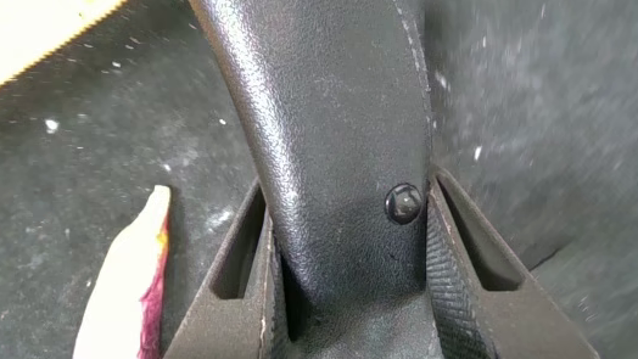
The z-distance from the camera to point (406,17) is 118mm.
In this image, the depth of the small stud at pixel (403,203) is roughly 126mm.
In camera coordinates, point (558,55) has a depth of 198mm.
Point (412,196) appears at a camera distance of 127mm.
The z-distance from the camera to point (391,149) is 122mm.
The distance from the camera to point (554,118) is 202mm.
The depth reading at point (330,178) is 117mm.
